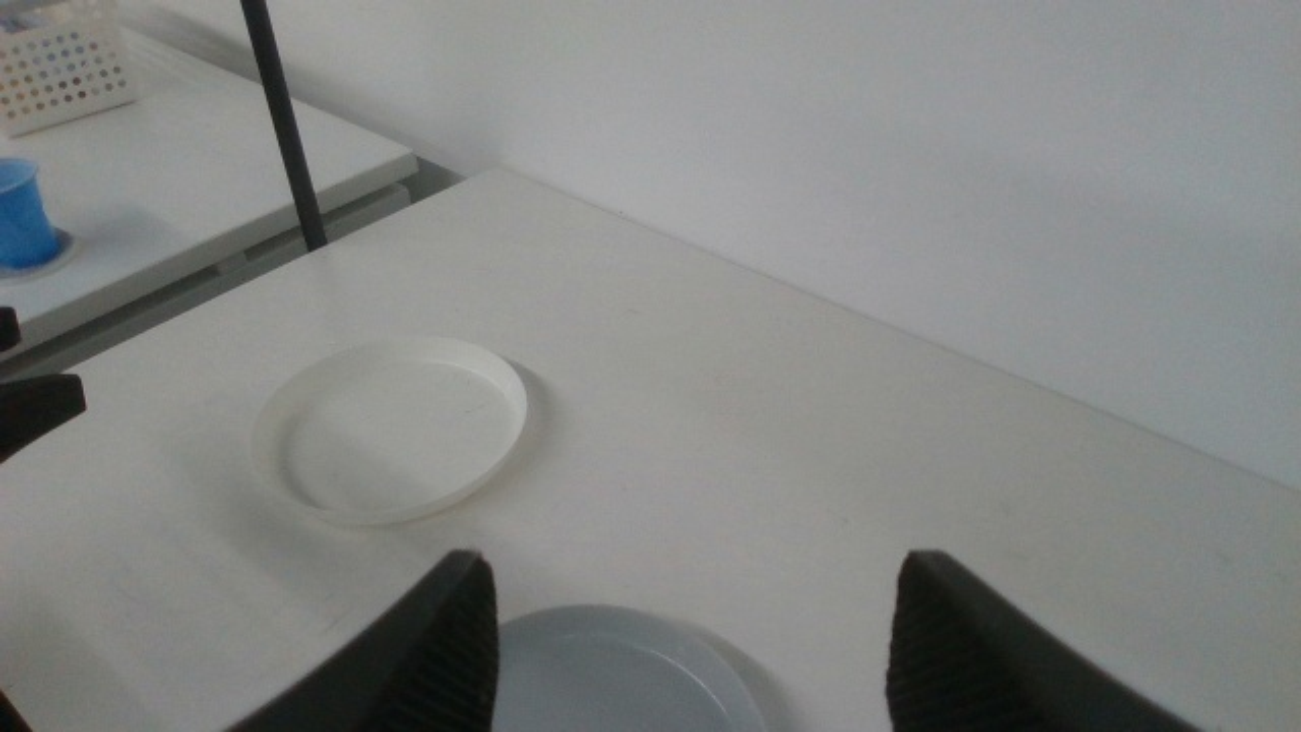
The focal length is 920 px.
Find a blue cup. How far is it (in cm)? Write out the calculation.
Location: (21, 214)
Opposite edges: (31, 161), (31, 267)
Size in pixels = 267 - 161 = 106 px
Actual size: about 9.1 cm
Distance from the camera = focal length * actual size / size in pixels = 920 * 9.1 / 106 = 79.0 cm
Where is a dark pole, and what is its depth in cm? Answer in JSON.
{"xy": [285, 123], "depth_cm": 78.3}
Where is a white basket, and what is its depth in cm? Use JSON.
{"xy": [59, 74], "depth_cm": 101.8}
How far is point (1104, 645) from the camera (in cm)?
50.9
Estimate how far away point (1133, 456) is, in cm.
61.7
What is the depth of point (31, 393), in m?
0.436
